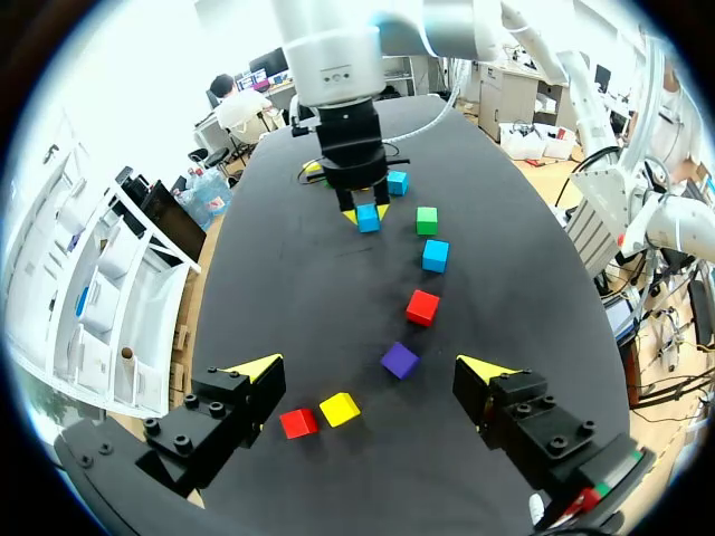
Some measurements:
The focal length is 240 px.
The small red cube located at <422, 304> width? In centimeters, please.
Roughly 3.2 centimeters

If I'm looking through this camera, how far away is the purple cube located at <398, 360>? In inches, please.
Roughly 9.3 inches

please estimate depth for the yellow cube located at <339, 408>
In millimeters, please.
Roughly 219 millimeters

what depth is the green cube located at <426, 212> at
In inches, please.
Roughly 13.1 inches

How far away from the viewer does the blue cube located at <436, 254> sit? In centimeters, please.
Roughly 29.6 centimeters

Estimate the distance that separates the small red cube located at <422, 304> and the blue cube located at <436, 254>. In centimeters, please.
Roughly 7.3 centimeters

